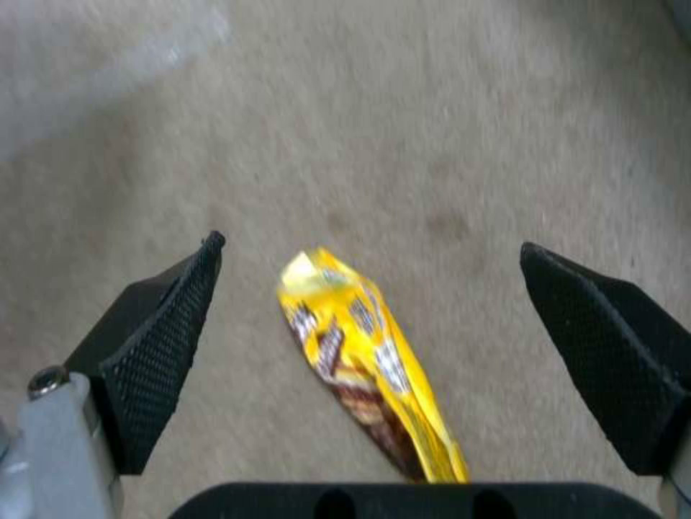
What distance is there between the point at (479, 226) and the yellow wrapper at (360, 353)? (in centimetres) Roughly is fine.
13cm
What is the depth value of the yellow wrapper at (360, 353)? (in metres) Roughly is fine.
0.27m
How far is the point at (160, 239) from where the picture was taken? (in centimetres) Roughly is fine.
30cm
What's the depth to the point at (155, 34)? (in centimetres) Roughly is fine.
38cm
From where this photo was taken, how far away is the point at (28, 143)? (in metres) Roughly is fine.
0.34m
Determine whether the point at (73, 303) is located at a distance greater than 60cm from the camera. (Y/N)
N
